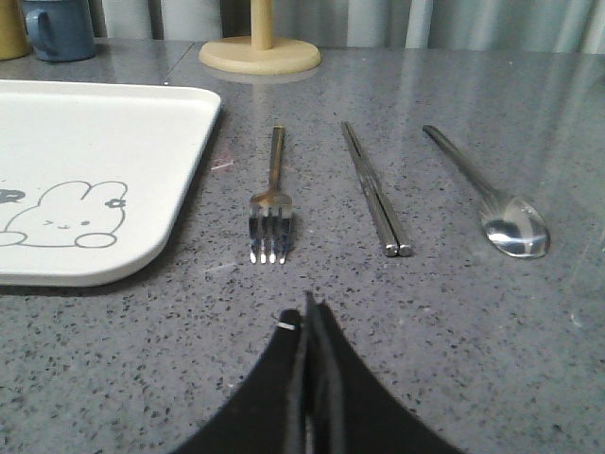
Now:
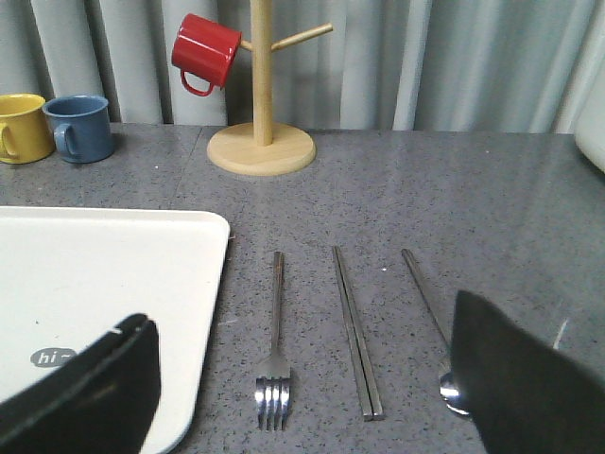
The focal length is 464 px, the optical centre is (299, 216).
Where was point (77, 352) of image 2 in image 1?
[26, 193]
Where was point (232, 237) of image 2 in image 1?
[224, 112]
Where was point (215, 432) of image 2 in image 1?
[195, 263]
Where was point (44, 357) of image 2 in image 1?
out of view
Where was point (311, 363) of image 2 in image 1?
[318, 209]
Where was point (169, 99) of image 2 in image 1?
[159, 14]
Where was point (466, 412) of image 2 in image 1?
[519, 252]
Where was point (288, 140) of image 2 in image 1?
[290, 47]
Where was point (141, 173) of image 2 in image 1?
[123, 69]
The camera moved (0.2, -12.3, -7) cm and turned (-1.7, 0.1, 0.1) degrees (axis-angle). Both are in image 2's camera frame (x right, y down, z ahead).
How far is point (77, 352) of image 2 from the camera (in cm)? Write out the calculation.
Same point in image 1: (26, 193)
Lens distortion: small
Without the rotation = (26, 193) rotated by (1.7, -0.1, -0.1) degrees = (24, 180)
Disparity in y = 180 - 352 = -172 px
Pixels from centre = 180 - 216 = -36 px
Depth = (focal length · move down - pixels from centre · move ahead) / disparity = (464 · (-12.3) - (-36) · (-7)) / (-172) = (-5707.2 - 252) / (-172) = -5959.2 / (-172) = 34.6 cm
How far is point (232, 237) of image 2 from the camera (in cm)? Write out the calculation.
Same point in image 1: (224, 112)
Lens distortion: small
Without the rotation = (224, 112) rotated by (1.7, -0.1, -0.1) degrees = (222, 98)
Disparity in y = 98 - 237 = -139 px
Pixels from centre = 98 - 216 = -118 px
Depth = (focal length · move down - pixels from centre · move ahead) / disparity = (464 · (-12.3) - (-118) · (-7)) / (-139) = (-5707.2 - 826) / (-139) = -6533.2 / (-139) = 47.0 cm
